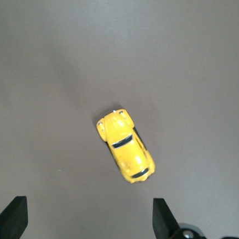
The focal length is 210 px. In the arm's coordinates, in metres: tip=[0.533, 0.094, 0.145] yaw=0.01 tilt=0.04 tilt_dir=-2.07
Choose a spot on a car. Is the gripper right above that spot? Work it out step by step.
Car: pixel (125, 144)
Going straight down, the gripper lands at: (99, 149)
Offset right in the picture ≈ 0.036 m
Offset up in the picture ≈ 0.017 m
Picture right, in the arm's axes = (cos(yaw), sin(yaw)) = (cos(0.01), sin(0.01)) = (1.000, 0.010)
Picture up, in the arm's axes = (-sin(yaw), cos(yaw)) = (-0.010, 1.000)
Move = offset right × picture right + offset up × picture up = 0.036 × (1.000, 0.010) + 0.017 × (-0.010, 1.000) = (0.036, 0.017) m
Target = tip + move = (0.533, 0.094) + (0.036, 0.017) = (0.569, 0.111) m
Length of the move = √(0.036² + 0.017²) = 0.040 m
Lined up (within 0.02 m)? 0.040 ≥ 0.02, so no
